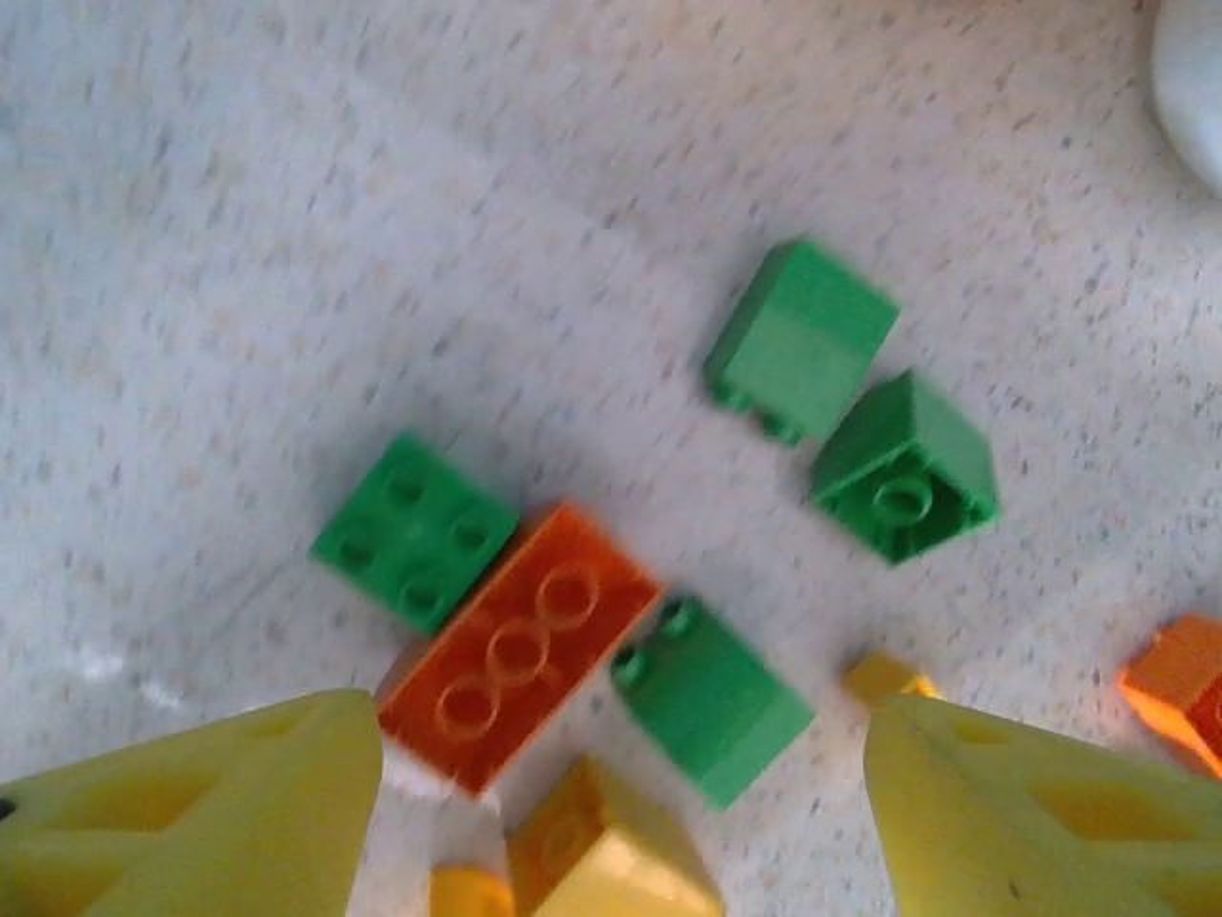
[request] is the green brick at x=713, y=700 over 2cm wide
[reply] Yep
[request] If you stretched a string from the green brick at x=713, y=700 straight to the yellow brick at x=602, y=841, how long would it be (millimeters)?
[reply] 38mm
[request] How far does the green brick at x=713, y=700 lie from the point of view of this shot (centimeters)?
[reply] 16.8cm
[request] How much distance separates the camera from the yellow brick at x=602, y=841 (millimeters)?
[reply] 160mm
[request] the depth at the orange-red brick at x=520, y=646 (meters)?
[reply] 0.162m
